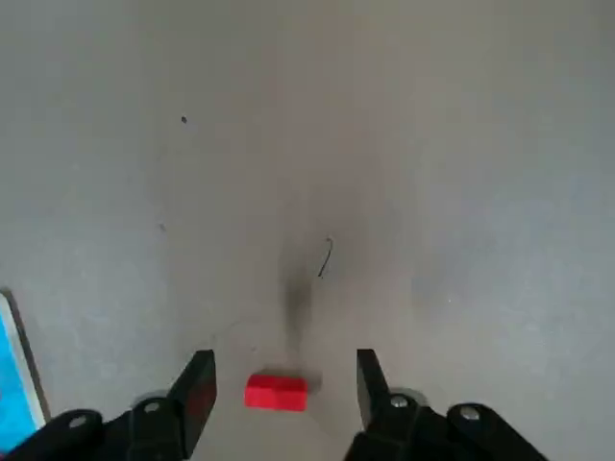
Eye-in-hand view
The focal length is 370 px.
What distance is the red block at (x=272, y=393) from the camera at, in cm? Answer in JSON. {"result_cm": 19.1}
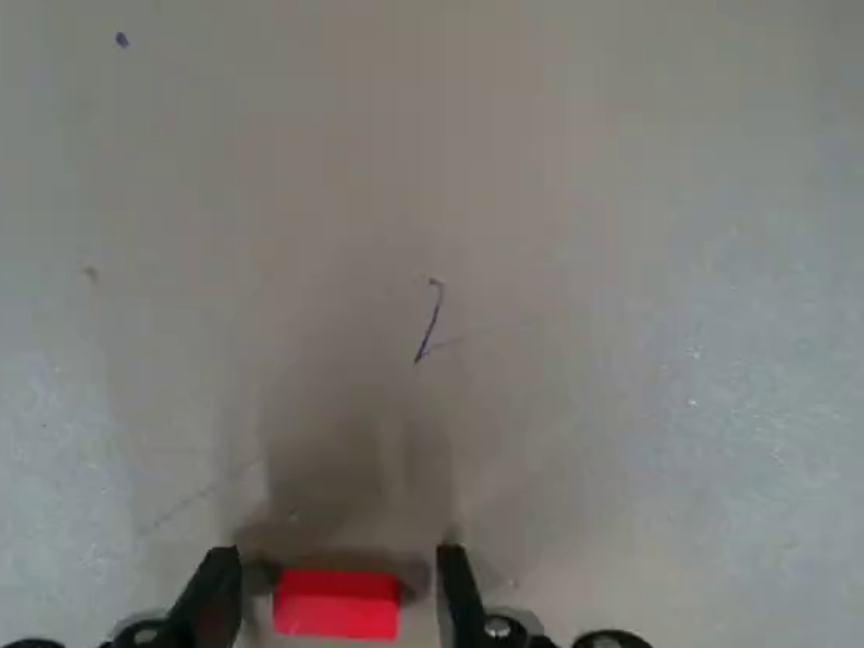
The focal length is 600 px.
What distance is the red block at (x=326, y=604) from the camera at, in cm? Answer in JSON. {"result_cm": 14.9}
